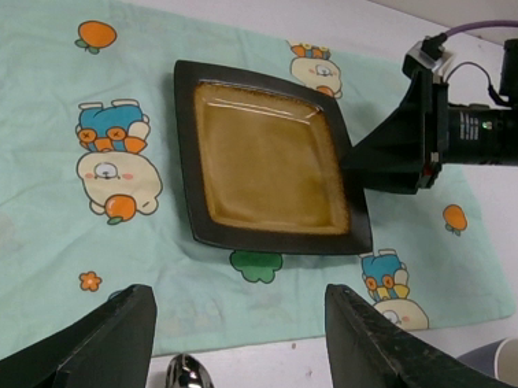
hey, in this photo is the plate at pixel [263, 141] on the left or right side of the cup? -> left
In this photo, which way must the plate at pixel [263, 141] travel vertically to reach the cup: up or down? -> down
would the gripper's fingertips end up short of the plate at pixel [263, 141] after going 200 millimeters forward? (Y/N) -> Y
